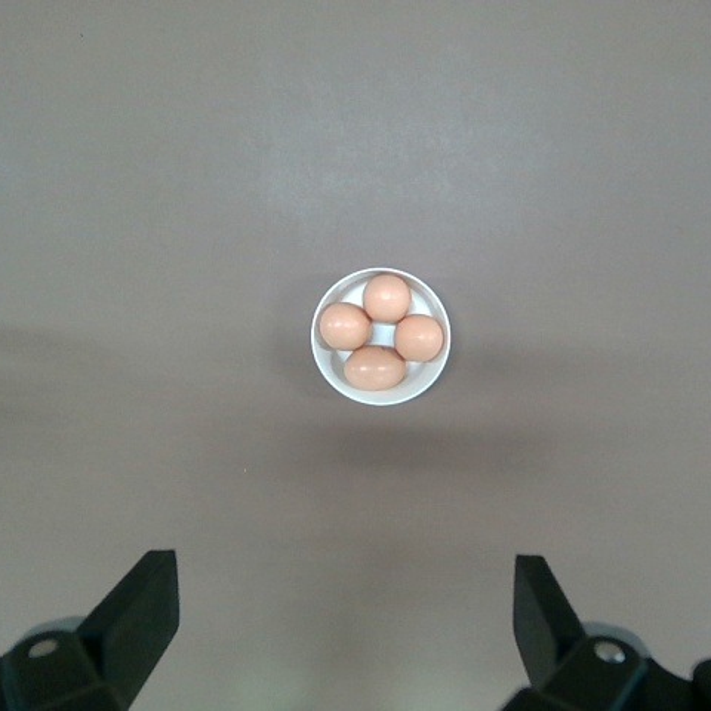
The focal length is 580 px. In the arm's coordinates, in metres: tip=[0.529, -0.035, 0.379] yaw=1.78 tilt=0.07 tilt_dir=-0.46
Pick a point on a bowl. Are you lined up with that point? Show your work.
Bowl: pixel (347, 289)
Going straight down, the gripper lands at: (389, 359)
Error right in the picture ≈ -0.037 m
Error up in the picture ≈ 0.060 m
Picture right, in the arm's axes = (cos(yaw), sin(yaw)) = (cos(1.78), sin(1.78)) = (-0.208, 0.978)
Picture up, in the arm's axes = (-sin(yaw), cos(yaw)) = (-0.978, -0.208)
Move = error right × picture right + error up × picture up = -0.037 × (-0.208, 0.978) + 0.060 × (-0.978, -0.208) = (-0.051, -0.049) m
Goal = tip + move = (0.529, -0.035) + (-0.051, -0.049) = (0.478, -0.084) m
Length of the move = √((-0.051)² + (-0.049)²) = 0.071 m
Lined up (within 0.02 m)? 0.071 ≥ 0.02, so no
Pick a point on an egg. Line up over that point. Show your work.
Egg: pixel (374, 369)
Going straight down, the gripper lands at: (389, 359)
Error right in the picture ≈ -0.014 m
Error up in the picture ≈ -0.007 m
Picture right, in the arm's axes = (cos(yaw), sin(yaw)) = (cos(1.78), sin(1.78)) = (-0.208, 0.978)
Picture up, in the arm's axes = (-sin(yaw), cos(yaw)) = (-0.978, -0.208)
Move = error right × picture right + error up × picture up = -0.014 × (-0.208, 0.978) + (-0.007) × (-0.978, -0.208) = (0.010, -0.012) m
Goal = tip + move = (0.529, -0.035) + (0.010, -0.012) = (0.539, -0.047) m
Length of the move = √(0.010² + (-0.012)²) = 0.016 m
Already lined up (within 0.02 m)? 0.016 < 0.02, so yes
